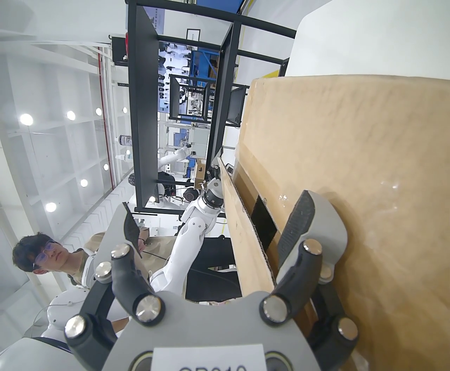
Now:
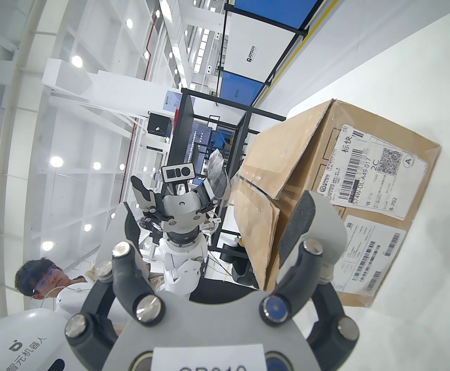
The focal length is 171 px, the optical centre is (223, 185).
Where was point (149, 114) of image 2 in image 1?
[111, 38]
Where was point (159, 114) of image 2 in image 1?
[123, 37]
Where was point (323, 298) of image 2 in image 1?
on the gripper
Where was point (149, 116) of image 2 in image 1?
[112, 42]
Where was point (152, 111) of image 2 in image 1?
[113, 34]
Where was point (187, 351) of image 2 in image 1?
on the gripper
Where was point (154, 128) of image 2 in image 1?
[121, 57]
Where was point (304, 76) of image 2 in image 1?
out of view
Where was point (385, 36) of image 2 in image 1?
out of view
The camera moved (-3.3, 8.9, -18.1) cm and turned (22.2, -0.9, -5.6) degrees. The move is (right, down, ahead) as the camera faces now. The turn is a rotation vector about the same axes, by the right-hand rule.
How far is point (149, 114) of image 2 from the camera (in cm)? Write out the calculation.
Same point in image 1: (111, 38)
Lens distortion: too large to triangulate
Depth by eye: about 339.3 cm
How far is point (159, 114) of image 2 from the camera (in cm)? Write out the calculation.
Same point in image 1: (123, 37)
Lens distortion: too large to triangulate
Depth by eye: about 339.3 cm
